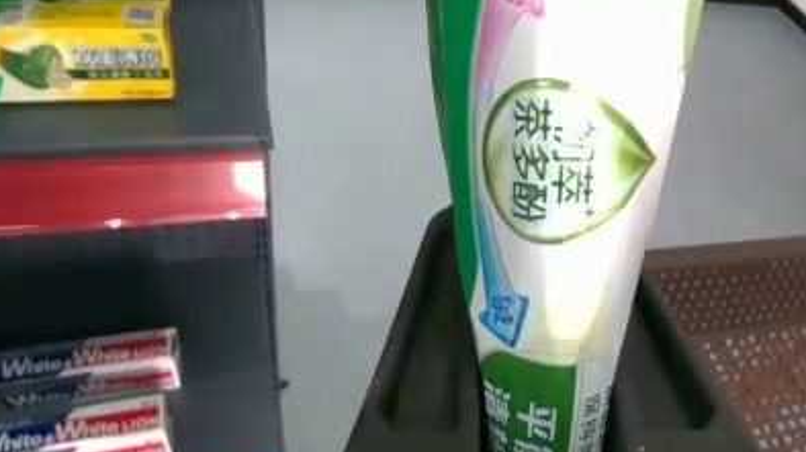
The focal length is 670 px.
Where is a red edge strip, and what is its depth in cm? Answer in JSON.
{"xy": [27, 197], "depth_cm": 37.5}
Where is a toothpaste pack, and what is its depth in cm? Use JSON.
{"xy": [93, 440], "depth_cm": 63.5}
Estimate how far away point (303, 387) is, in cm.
138.1
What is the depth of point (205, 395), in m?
0.741
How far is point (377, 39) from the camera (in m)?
2.126
